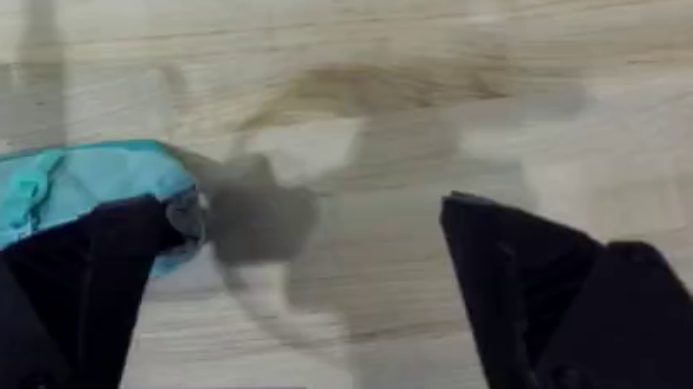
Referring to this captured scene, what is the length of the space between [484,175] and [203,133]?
0.172m

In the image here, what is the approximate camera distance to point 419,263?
37.9 cm

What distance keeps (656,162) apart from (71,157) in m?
0.337

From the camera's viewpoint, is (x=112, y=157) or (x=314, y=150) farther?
(x=314, y=150)

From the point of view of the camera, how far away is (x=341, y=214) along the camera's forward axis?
37.5cm

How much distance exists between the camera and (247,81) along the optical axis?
0.369 m

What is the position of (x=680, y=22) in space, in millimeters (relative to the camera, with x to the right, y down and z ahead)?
(198, -103, 380)

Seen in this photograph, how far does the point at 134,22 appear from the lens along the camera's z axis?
14.33 inches

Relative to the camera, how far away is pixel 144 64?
365 millimetres

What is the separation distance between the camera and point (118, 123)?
0.366 metres

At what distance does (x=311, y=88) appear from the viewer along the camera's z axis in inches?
14.60

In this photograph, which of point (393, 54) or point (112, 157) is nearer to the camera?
point (112, 157)

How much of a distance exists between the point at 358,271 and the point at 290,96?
0.374 ft

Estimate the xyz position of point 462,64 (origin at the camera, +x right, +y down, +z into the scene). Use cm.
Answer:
(6.9, -7.8, 37.5)

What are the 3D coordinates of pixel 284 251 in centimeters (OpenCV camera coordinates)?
(-3.8, 3.5, 37.5)

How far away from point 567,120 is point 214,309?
24.1 centimetres

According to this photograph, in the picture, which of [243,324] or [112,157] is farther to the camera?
[243,324]

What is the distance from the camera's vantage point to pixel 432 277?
1.245ft

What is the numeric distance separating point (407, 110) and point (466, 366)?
15.9 centimetres

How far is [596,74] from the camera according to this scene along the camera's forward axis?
37.9cm

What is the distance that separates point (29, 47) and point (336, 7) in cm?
19.0
